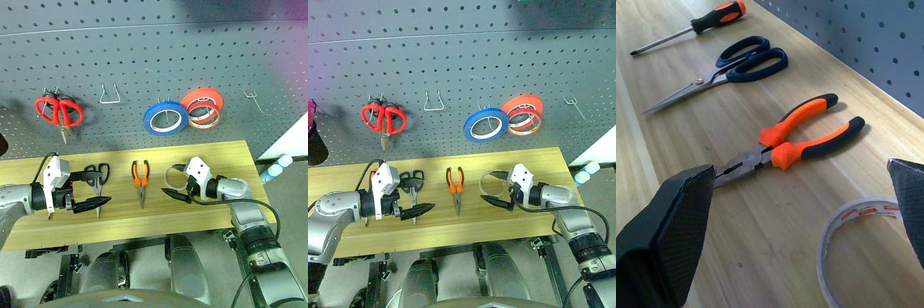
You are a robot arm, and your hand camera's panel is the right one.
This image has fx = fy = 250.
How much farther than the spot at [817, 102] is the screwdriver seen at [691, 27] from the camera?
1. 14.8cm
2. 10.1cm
1
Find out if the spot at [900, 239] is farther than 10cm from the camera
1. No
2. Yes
2
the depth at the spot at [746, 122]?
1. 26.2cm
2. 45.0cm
1
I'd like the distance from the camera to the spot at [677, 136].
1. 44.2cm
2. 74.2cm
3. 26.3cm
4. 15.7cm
3
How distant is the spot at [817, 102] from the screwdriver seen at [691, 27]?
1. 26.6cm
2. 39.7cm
1
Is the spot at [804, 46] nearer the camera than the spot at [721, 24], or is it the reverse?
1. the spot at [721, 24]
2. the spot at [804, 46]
2
